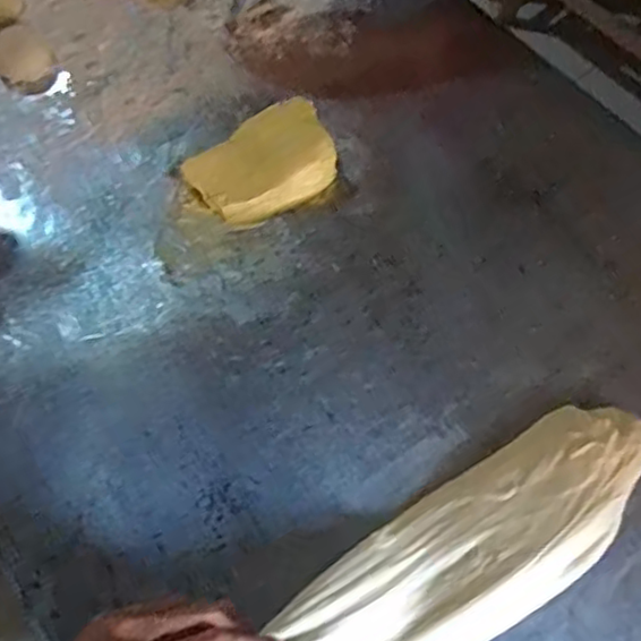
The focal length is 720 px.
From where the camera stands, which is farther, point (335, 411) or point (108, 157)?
point (108, 157)

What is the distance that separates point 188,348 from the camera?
55.7 centimetres

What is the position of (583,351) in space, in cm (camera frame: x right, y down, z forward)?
(20.3, 2.2, 56.6)

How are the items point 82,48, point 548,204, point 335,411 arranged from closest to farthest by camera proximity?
point 335,411
point 548,204
point 82,48

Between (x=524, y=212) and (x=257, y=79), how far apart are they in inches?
11.20

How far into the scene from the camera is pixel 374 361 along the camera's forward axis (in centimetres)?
55.7

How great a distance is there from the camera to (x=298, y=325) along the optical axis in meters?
0.566

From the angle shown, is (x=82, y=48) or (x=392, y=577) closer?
(x=392, y=577)

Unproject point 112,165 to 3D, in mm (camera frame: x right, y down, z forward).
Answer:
(-189, -142, 640)

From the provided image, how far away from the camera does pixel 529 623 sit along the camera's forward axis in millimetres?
487

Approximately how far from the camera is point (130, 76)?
677 millimetres

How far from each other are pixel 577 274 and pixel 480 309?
9.1 centimetres

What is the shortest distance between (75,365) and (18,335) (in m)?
0.057

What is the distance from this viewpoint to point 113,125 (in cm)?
65.6

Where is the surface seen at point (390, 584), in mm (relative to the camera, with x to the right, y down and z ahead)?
(44, 166, 471)

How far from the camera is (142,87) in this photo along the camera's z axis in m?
0.672

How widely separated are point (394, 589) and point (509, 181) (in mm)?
359

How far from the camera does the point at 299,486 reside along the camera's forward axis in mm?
518

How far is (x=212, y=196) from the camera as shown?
609 millimetres

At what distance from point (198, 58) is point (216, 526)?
1.456ft

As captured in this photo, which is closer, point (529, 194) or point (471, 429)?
point (471, 429)

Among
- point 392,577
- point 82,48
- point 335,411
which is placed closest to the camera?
point 392,577

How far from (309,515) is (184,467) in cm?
9.6
